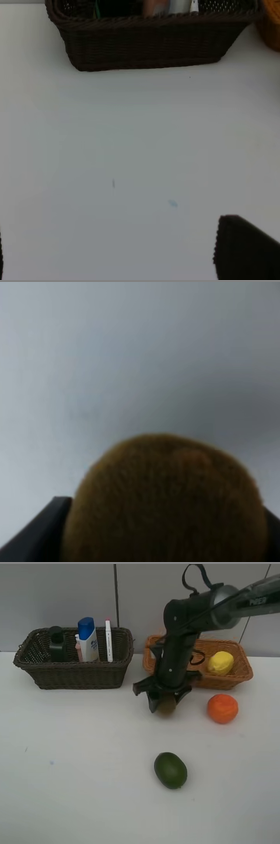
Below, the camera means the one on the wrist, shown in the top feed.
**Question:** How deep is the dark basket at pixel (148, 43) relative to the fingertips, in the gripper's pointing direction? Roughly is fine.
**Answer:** 0.40 meters

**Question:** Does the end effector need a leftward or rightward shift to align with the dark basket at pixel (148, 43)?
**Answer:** Right

